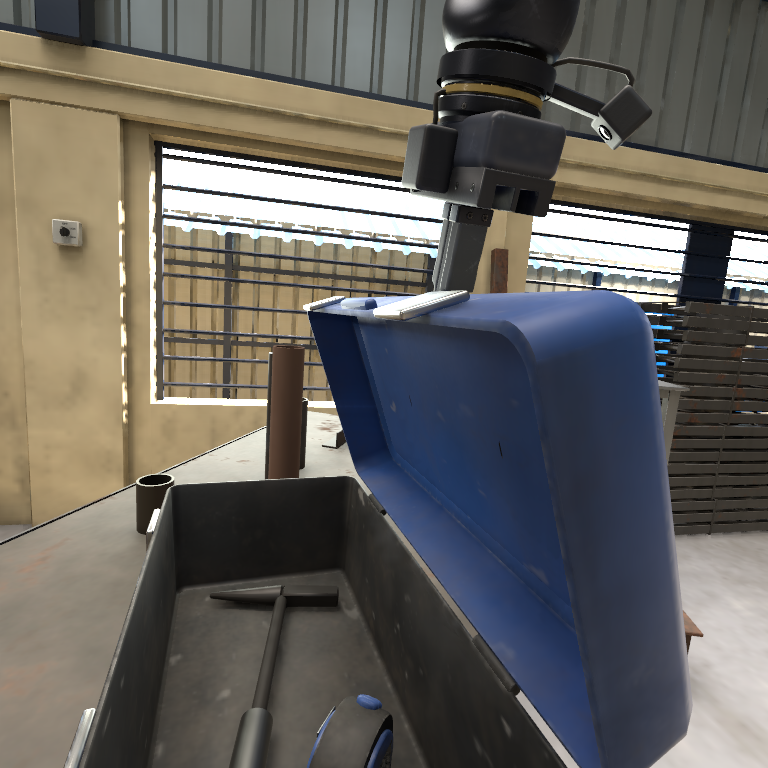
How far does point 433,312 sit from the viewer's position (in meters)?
0.20

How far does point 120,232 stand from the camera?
198.7cm

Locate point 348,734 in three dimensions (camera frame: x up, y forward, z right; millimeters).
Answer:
(-211, 272, -21)

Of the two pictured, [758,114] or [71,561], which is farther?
[758,114]

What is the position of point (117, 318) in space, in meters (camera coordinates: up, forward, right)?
(0.295, 2.037, -1.201)

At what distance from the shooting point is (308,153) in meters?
2.16

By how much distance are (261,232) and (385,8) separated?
2.47 metres

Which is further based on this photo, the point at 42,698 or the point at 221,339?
the point at 221,339

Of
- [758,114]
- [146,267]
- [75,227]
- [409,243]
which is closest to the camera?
[75,227]

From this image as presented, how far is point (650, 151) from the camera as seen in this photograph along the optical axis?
258.4 centimetres

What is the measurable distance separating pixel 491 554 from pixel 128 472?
2314 mm

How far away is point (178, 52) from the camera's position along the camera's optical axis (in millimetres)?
2041

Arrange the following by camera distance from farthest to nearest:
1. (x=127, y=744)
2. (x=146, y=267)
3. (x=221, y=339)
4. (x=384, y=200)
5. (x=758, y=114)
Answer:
1. (x=384, y=200)
2. (x=221, y=339)
3. (x=758, y=114)
4. (x=146, y=267)
5. (x=127, y=744)

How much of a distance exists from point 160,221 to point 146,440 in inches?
41.40

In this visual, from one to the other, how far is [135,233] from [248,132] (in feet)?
2.25

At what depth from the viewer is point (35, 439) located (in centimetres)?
204.3

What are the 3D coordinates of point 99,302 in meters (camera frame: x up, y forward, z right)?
(0.362, 2.010, -1.265)

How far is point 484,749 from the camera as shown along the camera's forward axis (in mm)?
262

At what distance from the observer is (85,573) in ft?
1.71

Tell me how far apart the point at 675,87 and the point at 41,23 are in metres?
3.16

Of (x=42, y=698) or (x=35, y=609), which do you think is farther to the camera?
(x=35, y=609)

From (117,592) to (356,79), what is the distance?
245.3 cm

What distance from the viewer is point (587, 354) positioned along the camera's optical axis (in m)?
0.14
